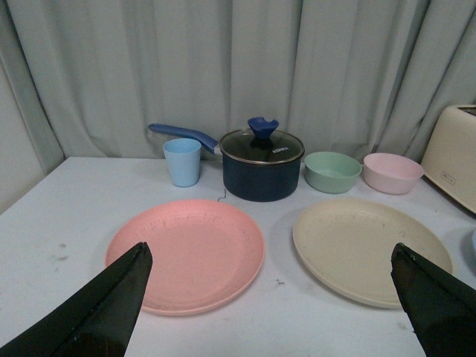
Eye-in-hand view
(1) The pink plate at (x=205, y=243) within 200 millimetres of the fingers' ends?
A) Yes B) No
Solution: B
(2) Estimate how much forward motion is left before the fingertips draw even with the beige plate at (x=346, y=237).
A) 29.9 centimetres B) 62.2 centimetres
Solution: A
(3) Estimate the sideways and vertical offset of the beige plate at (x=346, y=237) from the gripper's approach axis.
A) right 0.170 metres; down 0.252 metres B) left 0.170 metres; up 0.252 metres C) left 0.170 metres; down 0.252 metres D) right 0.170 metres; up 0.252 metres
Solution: A
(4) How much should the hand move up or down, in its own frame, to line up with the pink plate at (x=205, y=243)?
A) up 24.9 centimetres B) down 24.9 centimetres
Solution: B
